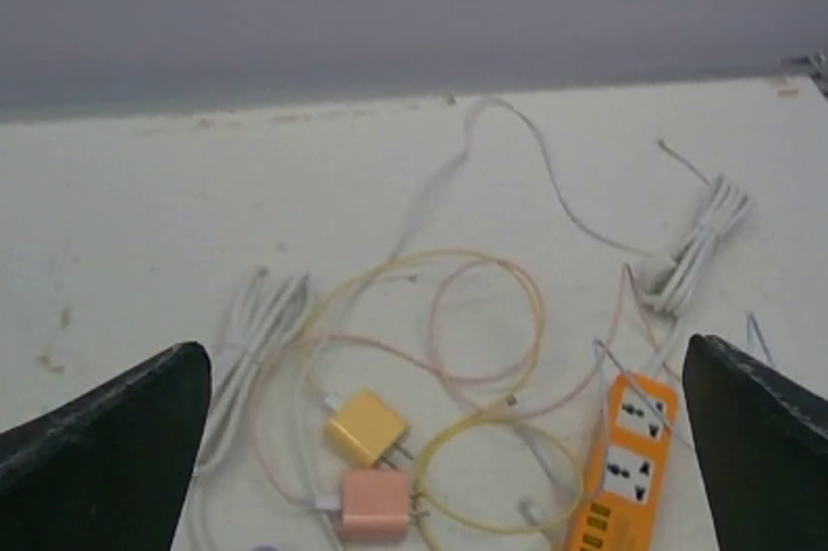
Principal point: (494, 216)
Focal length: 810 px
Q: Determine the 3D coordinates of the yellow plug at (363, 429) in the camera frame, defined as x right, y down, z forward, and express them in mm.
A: (-87, 141, 539)
